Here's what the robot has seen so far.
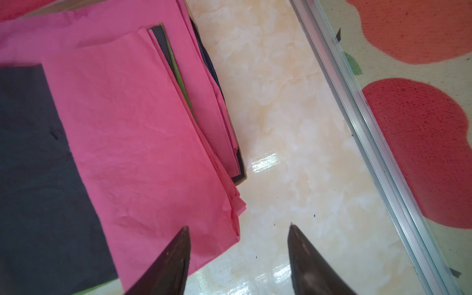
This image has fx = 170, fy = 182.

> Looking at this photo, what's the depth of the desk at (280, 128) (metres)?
0.197 m
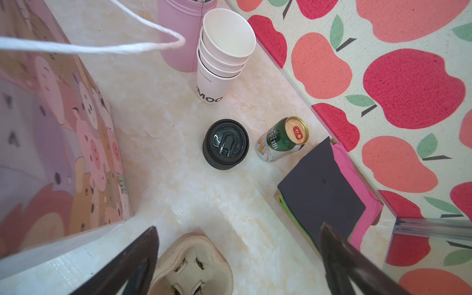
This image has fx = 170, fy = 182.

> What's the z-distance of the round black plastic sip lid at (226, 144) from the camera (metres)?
0.313 m
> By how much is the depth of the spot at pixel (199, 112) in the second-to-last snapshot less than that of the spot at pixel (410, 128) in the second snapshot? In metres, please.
0.251 m
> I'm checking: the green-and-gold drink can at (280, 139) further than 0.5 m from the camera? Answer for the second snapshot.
No
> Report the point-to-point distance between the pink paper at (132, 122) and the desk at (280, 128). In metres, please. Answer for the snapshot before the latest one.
0.149 m
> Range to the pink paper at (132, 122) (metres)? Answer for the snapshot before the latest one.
0.130 m
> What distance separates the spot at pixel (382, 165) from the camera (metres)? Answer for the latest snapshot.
0.495 m
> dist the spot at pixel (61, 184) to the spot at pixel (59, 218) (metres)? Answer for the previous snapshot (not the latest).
0.025 m
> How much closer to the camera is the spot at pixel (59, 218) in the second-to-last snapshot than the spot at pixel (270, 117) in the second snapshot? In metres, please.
0.310 m
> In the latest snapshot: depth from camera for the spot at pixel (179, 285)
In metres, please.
0.246 m
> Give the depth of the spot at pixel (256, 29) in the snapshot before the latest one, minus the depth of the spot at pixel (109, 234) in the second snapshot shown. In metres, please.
-0.052 m
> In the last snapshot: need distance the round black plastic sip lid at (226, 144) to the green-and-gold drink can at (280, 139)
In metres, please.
0.103 m
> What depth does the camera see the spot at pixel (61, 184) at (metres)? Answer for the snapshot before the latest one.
0.140 m
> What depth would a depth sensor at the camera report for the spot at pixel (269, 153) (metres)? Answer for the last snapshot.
0.357 m
